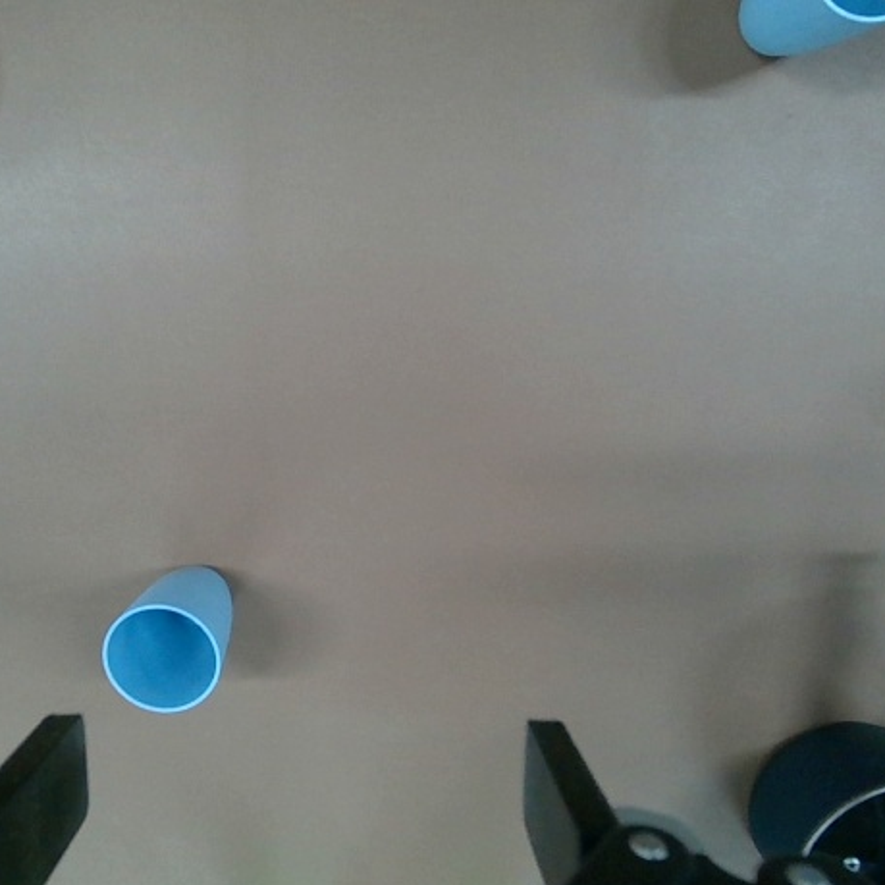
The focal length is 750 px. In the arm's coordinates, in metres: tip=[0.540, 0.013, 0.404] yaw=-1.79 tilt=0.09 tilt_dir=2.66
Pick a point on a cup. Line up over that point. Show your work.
Cup: at (166, 646)
Going straight down, the gripper lands at: (353, 437)
Gap right in the picture ~ -0.140 m
Gap up in the picture ~ -0.151 m
Picture right, in the arm's axes = (cos(yaw), sin(yaw)) = (cos(-1.79), sin(-1.79)) = (-0.217, -0.976)
Picture up, in the arm's axes = (-sin(yaw), cos(yaw)) = (0.976, -0.217)
Move = gap right * picture right + gap up * picture up = -0.140 * (-0.217, -0.976) + (-0.151) * (0.976, -0.217) = (-0.117, 0.169) m
New position = tip + move = (0.540, 0.013) + (-0.117, 0.169) = (0.423, 0.182) m
Length of the move = sqrt((-0.117)**2 + 0.169**2) = 0.206 m
Already lined up (within 0.02 m)? 0.206 >= 0.02, so no
